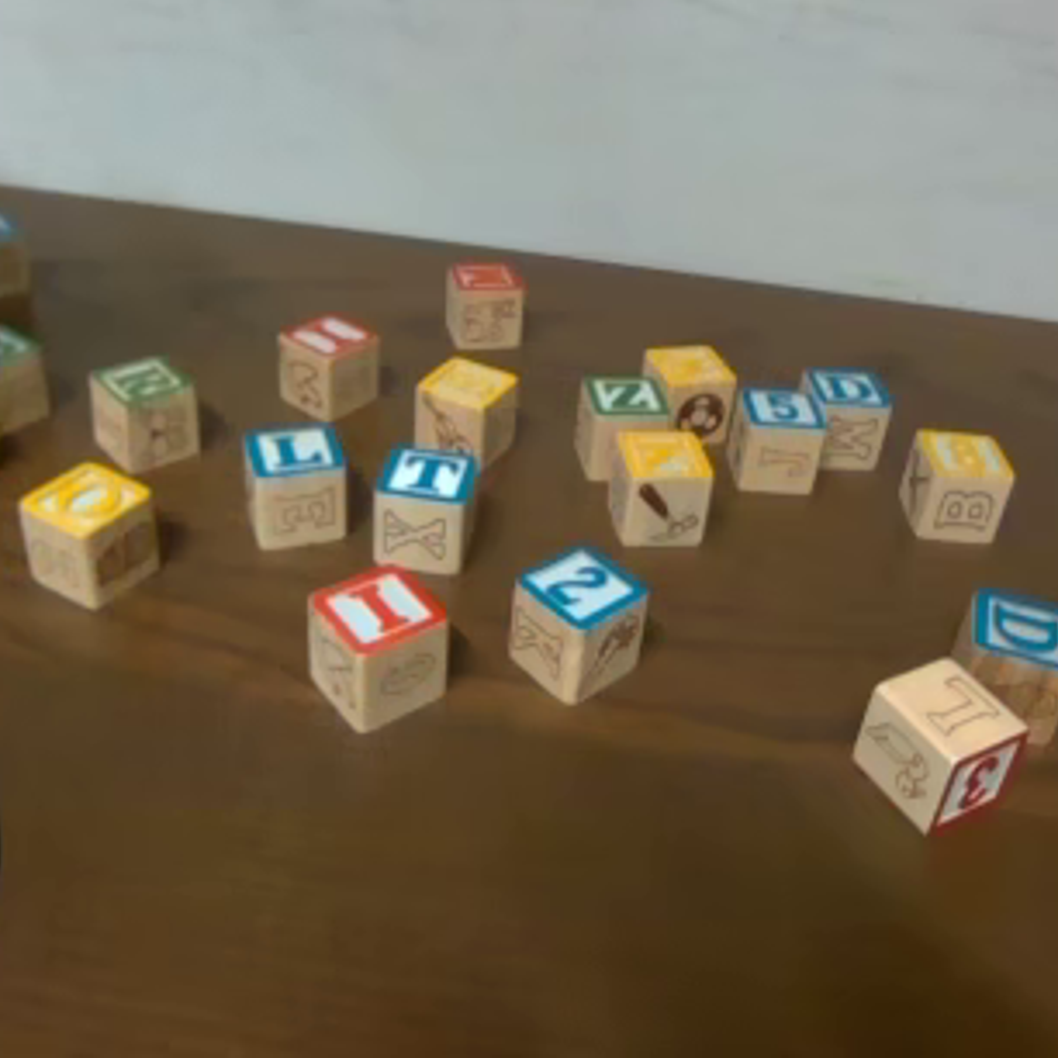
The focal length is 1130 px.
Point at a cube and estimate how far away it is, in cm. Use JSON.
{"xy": [945, 734], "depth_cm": 29.7}
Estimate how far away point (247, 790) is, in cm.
30.0
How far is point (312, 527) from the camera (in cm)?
38.4
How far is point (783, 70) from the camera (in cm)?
56.2
